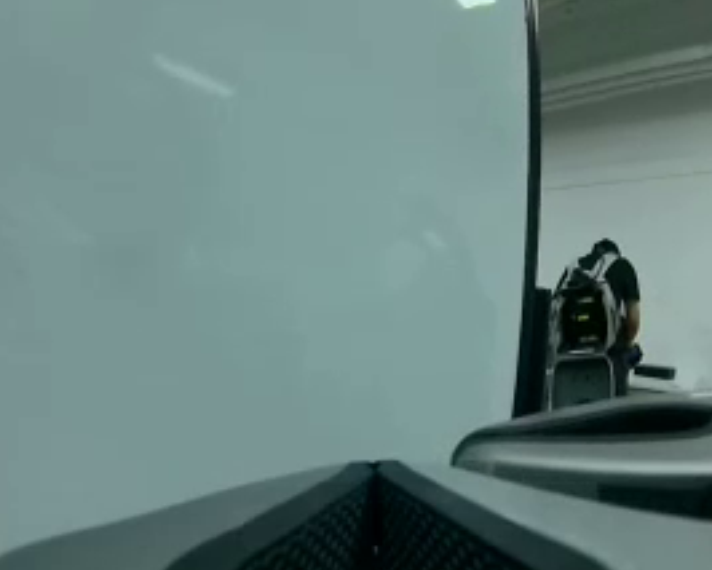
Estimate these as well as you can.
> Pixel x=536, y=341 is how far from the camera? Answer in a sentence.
I'd estimate 30.9cm.
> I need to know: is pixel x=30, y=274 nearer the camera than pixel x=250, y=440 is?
yes
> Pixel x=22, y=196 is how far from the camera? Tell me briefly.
Maybe 8.4cm.
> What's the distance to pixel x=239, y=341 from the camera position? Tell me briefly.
Roughly 13.5cm from the viewpoint.
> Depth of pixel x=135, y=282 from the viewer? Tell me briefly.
10.8cm or so.
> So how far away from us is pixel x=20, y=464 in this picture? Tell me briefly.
Around 8.7cm.
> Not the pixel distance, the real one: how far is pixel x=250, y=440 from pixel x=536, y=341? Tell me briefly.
Looks like 24.8cm.
